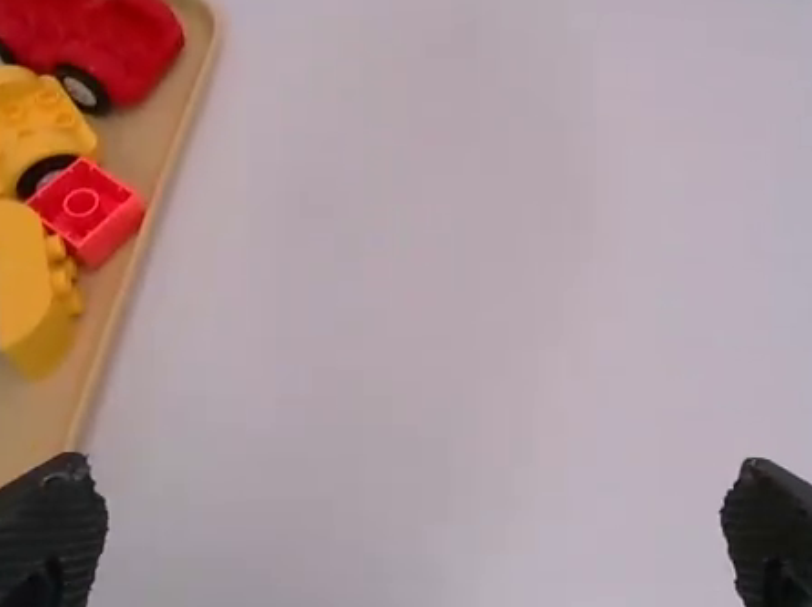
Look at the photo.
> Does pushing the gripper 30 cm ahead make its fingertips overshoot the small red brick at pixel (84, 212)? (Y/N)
Y.
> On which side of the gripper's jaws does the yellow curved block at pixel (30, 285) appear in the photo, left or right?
left
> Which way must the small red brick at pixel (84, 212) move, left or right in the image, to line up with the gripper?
right
